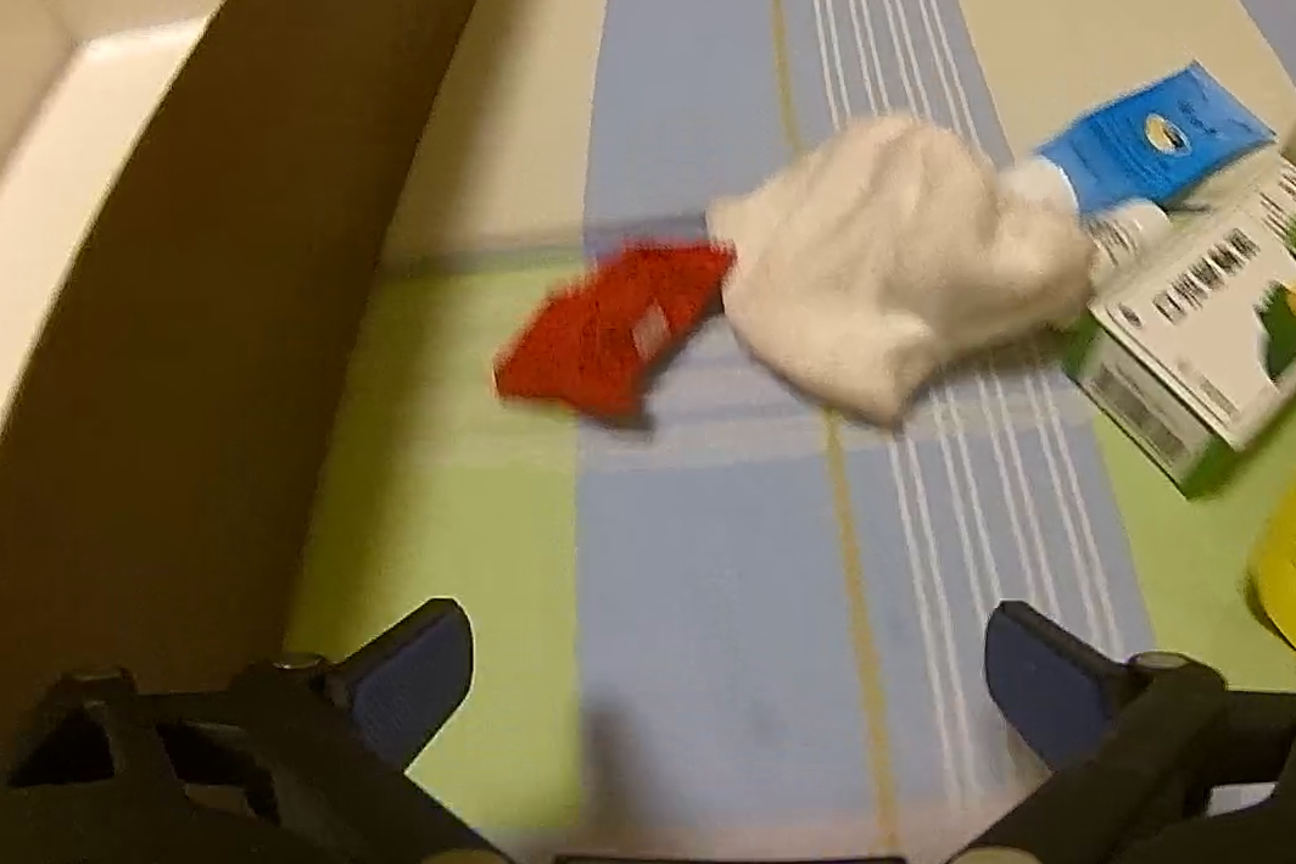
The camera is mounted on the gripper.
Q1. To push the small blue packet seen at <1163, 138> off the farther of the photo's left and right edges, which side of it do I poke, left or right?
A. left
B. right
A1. B. right

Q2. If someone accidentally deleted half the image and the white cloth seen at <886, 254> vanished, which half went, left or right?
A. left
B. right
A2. B. right

